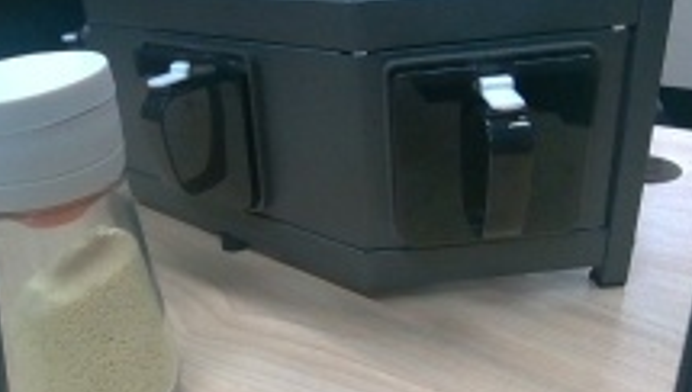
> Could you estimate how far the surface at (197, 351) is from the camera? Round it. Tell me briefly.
Estimated at 32 cm.
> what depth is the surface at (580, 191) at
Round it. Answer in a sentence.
I'd estimate 32 cm.
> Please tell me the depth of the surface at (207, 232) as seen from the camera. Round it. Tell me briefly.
Depth: 43 cm.
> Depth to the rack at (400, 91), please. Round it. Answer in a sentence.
Its depth is about 29 cm.
